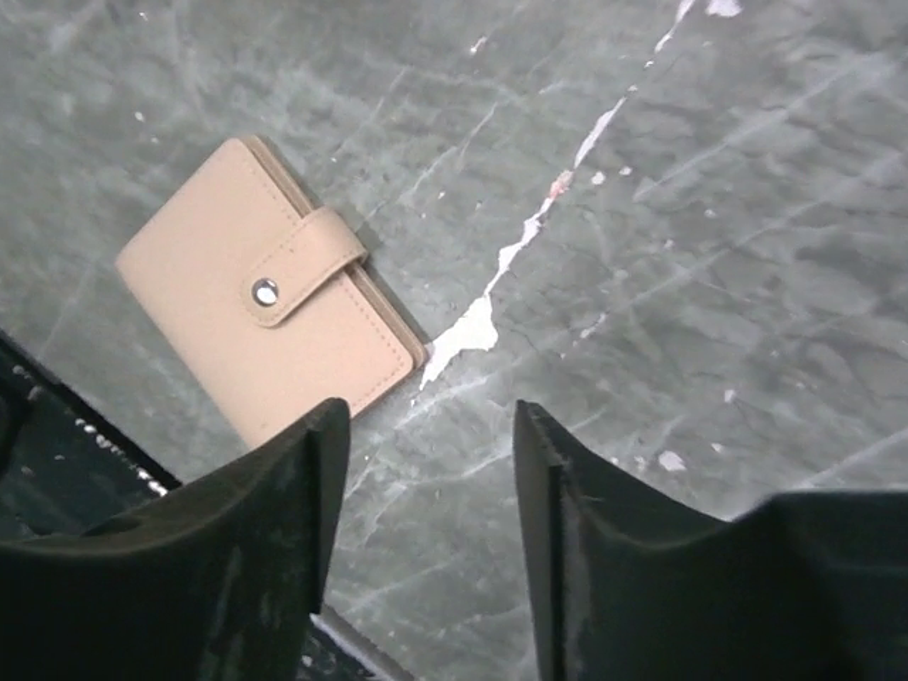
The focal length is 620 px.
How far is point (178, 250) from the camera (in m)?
0.225
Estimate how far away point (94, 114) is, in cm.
24.1
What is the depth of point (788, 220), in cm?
18.6
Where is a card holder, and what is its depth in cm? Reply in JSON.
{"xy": [240, 266], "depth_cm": 21.9}
